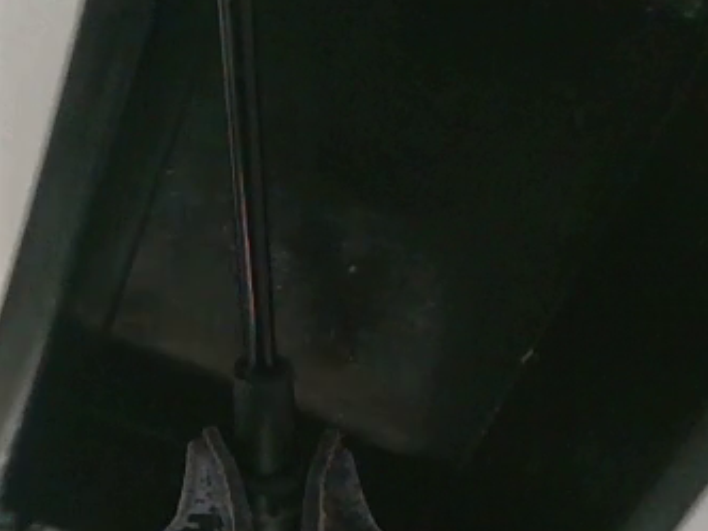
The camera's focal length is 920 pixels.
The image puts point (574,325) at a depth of 21.3 cm.
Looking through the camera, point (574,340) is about 21.0 cm away.
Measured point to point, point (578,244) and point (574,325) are 2.0 cm apart.
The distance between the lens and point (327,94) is 20.8 cm.
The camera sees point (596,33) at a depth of 20.3 cm.
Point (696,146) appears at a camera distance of 19.1 cm.
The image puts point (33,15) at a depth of 20.4 cm.
